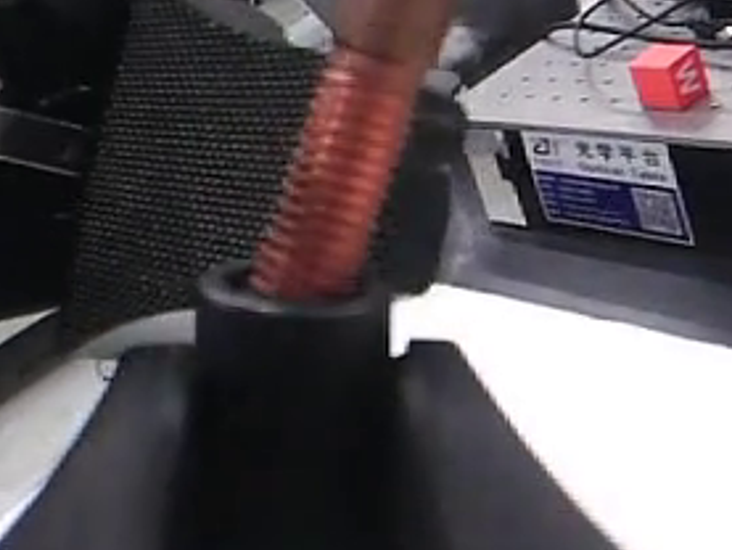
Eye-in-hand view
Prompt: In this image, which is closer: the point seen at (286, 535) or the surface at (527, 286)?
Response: The point seen at (286, 535)

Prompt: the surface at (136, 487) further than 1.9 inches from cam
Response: Yes

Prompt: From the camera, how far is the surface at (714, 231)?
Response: 32.4 inches

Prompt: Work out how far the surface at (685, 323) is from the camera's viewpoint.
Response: 28.9 inches

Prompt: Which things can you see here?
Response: A coppery threaded rod, a black cylindrical part, a black mesh-like surface, a red lettered cube, a metal platform with holes, dark cables, a blue and white label and a white surface.

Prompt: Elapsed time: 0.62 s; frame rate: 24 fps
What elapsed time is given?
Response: The elapsed time given is 0.62 s.

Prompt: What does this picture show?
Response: A reddish, copper-coloured threaded rod stands tilted in the opening of a black cylindrical part, with a cluttered workspace behind it.

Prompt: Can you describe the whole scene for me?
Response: In the foreground, a coppery threaded piece leans in the round mouth of a black part. Behind it are a black textured mesh-like surface and a bright white surface. At the upper right, a red cube with a white letter on it sits on a metal platform with rows of holes, near some dark cables and above a blue and white label.

